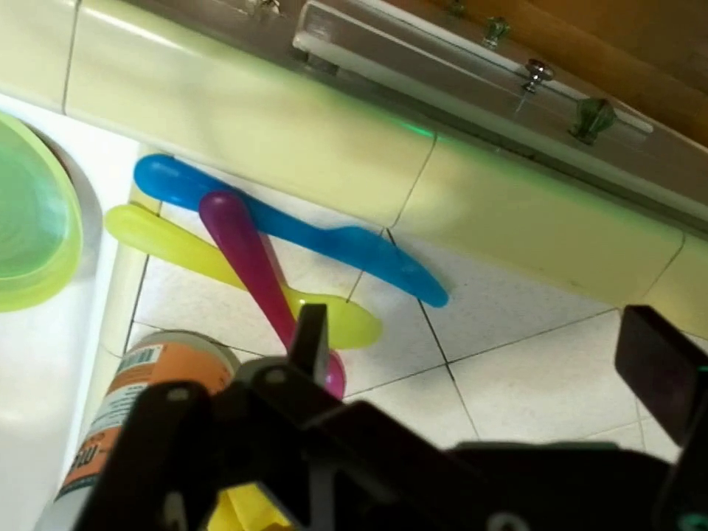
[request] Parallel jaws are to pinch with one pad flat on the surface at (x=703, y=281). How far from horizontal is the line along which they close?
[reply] 89 degrees
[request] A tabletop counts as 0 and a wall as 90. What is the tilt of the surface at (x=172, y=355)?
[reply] 90 degrees
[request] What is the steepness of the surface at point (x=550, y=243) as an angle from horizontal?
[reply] 1 degree
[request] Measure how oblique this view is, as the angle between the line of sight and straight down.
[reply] 33 degrees
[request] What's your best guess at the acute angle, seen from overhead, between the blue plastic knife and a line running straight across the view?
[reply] 26 degrees
